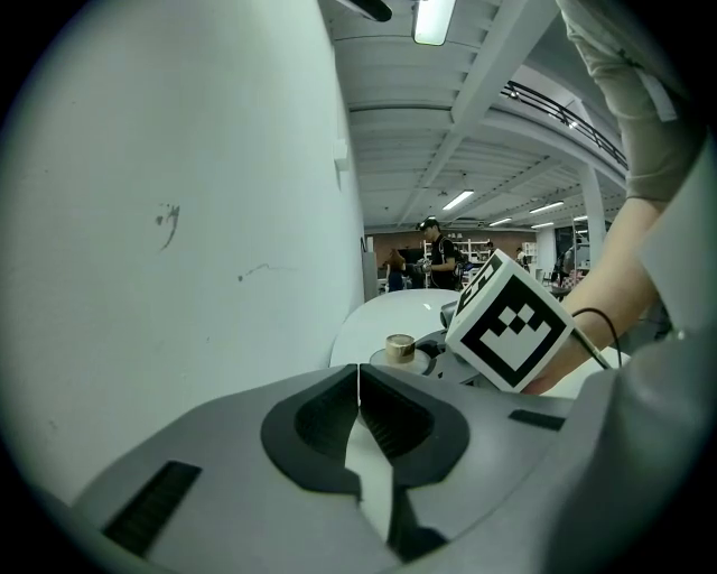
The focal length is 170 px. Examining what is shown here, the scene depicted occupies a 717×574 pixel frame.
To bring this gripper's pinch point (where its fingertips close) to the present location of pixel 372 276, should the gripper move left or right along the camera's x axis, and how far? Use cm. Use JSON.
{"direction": "right", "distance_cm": 11.4}

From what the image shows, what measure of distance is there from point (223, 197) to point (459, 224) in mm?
5293

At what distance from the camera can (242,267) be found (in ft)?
0.389

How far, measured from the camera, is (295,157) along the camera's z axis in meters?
0.214

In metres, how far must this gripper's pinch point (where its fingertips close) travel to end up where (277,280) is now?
0.128

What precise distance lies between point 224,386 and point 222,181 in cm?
14.3

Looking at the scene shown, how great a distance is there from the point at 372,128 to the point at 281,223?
1.874 metres

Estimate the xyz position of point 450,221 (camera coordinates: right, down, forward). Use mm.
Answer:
(2566, -1783, 4235)

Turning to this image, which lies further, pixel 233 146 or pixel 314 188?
pixel 314 188

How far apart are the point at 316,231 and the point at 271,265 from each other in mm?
174

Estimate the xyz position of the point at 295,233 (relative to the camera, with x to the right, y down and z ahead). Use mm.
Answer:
(-89, -72, 222)

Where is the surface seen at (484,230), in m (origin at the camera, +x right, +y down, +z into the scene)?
(3.676, -1.607, 4.178)

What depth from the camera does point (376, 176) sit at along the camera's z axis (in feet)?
8.615

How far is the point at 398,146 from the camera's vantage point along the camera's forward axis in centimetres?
183.9

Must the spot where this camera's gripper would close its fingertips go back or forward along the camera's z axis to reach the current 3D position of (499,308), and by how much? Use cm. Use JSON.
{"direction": "back", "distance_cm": 2.0}

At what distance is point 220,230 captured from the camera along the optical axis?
0.095 m

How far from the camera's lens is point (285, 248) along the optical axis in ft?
0.634

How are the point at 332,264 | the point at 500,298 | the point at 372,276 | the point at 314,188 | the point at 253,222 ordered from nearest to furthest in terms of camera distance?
the point at 500,298
the point at 253,222
the point at 314,188
the point at 332,264
the point at 372,276

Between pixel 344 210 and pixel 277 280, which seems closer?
pixel 277 280

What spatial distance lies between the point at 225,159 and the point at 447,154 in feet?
8.659

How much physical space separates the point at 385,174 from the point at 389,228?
5.430 feet

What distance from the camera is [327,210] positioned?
409 mm

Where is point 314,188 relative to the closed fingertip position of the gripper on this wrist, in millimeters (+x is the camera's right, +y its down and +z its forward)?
(-97, -245, 194)

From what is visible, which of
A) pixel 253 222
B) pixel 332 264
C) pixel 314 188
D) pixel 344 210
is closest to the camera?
pixel 253 222

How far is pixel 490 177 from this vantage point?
8.134 ft

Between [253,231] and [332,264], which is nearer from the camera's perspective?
[253,231]

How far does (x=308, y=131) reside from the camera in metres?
0.261
